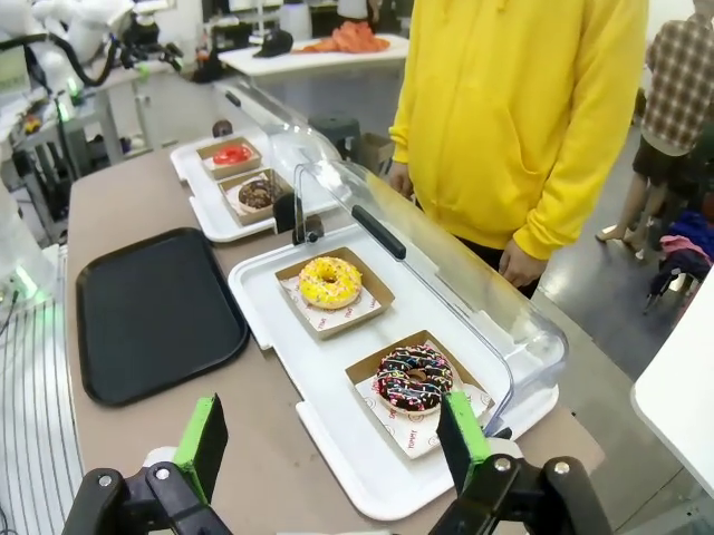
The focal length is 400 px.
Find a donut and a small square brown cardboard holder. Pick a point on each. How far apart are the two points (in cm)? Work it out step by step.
Donut: pixel (330, 283), depth: about 61.0 cm
Small square brown cardboard holder: pixel (373, 284), depth: about 60.6 cm
Gap across the image: about 6.4 cm
Depth gap = 61.0 - 60.6 = 0.4 cm
Total distance = sqrt(gap across the image^2 + depth gap^2) = sqrt(6.4^2 + 0.4^2) = 6.4 cm
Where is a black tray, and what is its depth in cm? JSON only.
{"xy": [160, 318], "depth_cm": 57.6}
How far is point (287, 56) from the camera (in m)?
1.873
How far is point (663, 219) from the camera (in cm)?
204.5
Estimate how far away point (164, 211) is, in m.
0.796
